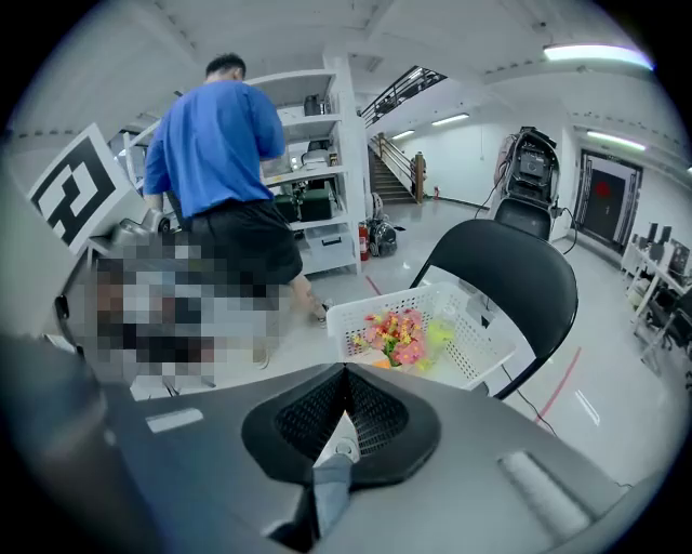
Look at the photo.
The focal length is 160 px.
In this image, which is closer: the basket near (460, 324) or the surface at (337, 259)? That would be the basket near (460, 324).
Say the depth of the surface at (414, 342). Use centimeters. About 30.6 cm from the camera.
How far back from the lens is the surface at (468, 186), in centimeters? Maybe 328.6 cm.
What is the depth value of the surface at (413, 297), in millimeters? 394 mm from the camera.
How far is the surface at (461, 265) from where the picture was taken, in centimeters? I'd say 40.0 cm.
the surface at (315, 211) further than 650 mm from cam Yes
